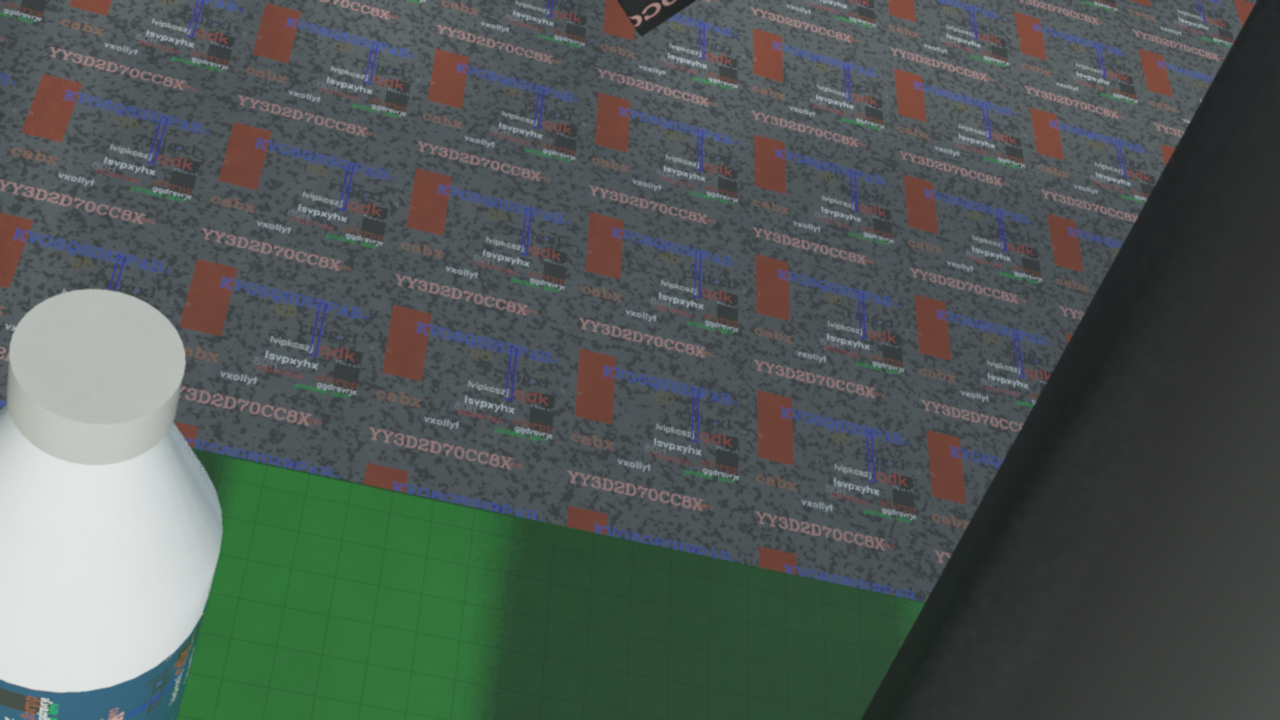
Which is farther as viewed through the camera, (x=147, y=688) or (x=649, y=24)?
(x=649, y=24)

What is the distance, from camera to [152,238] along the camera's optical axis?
150.8 cm

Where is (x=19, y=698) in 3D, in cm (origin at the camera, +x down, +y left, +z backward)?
(6.8, 12.5, -34.7)

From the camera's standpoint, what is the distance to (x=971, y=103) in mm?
2005

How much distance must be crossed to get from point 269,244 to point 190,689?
1.11 metres

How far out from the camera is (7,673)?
34.0 centimetres

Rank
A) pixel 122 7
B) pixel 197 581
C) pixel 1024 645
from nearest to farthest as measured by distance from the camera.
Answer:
pixel 1024 645, pixel 197 581, pixel 122 7

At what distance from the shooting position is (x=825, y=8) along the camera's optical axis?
202.7cm

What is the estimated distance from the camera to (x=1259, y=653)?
0.19m

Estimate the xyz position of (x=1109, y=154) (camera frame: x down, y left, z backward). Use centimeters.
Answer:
(-24.3, -55.6, -203.1)

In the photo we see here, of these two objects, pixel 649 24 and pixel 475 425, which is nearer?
pixel 649 24

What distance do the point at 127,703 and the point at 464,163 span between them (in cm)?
135.3

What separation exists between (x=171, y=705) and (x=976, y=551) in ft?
0.72

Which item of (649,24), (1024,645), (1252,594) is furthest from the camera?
(649,24)

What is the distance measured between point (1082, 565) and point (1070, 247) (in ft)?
5.76

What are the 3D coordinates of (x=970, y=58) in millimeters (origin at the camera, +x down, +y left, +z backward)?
(-362, -397, -2059)

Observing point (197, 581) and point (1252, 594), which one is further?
point (197, 581)

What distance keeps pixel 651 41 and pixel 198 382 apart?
700 mm

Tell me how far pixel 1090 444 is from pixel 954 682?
0.135 feet

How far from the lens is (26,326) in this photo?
0.30 m

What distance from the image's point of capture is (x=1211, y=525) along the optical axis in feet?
0.62

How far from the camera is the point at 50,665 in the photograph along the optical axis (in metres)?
0.34

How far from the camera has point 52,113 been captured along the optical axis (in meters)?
1.56
